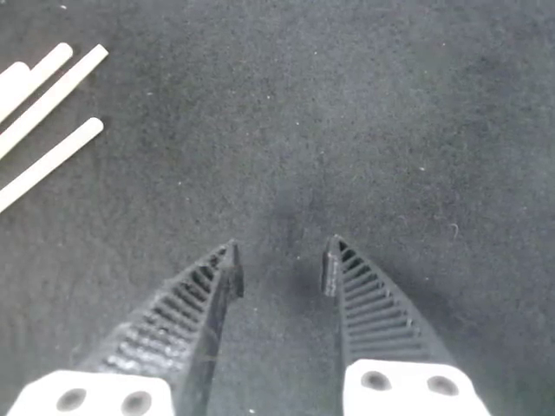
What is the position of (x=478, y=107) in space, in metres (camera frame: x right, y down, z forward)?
(0.076, -0.035, 0.146)

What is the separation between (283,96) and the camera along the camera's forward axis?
0.151 metres

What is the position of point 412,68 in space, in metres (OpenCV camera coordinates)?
(0.053, -0.050, 0.149)

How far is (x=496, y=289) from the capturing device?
0.451 feet

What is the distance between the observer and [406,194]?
0.472 feet

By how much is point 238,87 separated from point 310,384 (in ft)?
0.369

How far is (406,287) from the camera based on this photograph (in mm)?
140

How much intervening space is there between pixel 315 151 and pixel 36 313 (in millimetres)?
120

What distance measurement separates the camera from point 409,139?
0.479 feet

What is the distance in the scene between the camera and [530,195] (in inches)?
5.54

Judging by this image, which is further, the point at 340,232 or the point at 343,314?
the point at 340,232

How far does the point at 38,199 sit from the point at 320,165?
11.0cm

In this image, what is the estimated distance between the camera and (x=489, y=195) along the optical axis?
5.58 inches

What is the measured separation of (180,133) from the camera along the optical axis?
0.153m

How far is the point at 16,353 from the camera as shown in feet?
0.479

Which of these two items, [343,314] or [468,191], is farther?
[468,191]

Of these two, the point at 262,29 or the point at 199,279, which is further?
the point at 262,29

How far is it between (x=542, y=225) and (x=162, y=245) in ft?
0.448

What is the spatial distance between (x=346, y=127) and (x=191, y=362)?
101mm

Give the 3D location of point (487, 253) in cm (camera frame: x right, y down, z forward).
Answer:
(7.6, 1.8, 13.9)

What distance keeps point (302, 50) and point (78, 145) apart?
95 millimetres
